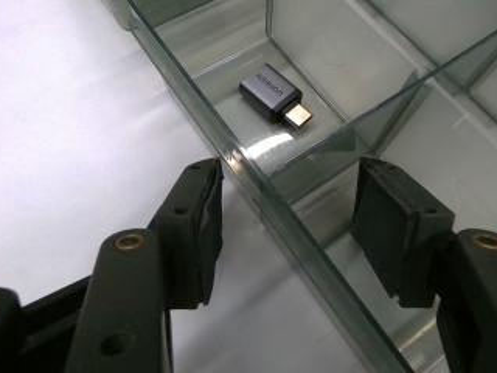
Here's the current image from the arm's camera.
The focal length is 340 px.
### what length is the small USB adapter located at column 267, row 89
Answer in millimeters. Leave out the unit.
26

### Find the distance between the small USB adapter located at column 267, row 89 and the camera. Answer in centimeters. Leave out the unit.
11.8

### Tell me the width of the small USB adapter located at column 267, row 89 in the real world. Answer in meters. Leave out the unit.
0.014

